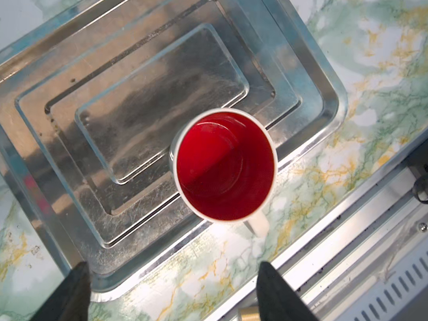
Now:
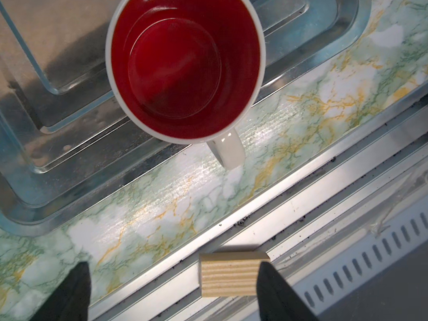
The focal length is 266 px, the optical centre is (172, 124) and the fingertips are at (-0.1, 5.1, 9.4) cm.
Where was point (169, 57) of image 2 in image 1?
[204, 150]
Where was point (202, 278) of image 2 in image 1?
out of view
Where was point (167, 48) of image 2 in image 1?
[202, 144]
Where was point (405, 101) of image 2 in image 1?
[388, 165]
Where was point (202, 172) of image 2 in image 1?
[235, 237]
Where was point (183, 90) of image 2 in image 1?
[216, 174]
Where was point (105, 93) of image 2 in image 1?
[156, 180]
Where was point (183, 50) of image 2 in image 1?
[214, 145]
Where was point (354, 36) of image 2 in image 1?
[338, 121]
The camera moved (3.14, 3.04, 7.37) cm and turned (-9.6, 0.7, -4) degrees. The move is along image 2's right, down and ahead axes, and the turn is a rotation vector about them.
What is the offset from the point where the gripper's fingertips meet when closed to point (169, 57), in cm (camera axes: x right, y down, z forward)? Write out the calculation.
Same point in image 1: (204, 150)
Lens distortion: small, but non-square pixels can throw off triangulation
Depth by eye ~ 20.8 cm
Right of the camera ~ -0.2 cm
Down from the camera ~ -4.9 cm
Offset = (right, down, depth) - fingertips = (-0.2, -4.9, 20.8) - (-0.1, 5.1, 9.4) = (-0.1, -10.0, 11.4) cm
Between the fingers? no
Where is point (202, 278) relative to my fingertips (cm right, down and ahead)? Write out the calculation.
Same point in image 1: out of view, so can't triangulate
Depth by eye ~ 22.4 cm
Right of the camera ~ 2.5 cm
Down from the camera ~ 12.2 cm
Offset = (right, down, depth) - fingertips = (2.5, 12.2, 22.4) - (-0.1, 5.1, 9.4) = (2.6, 7.1, 13.0) cm
Between the fingers? no
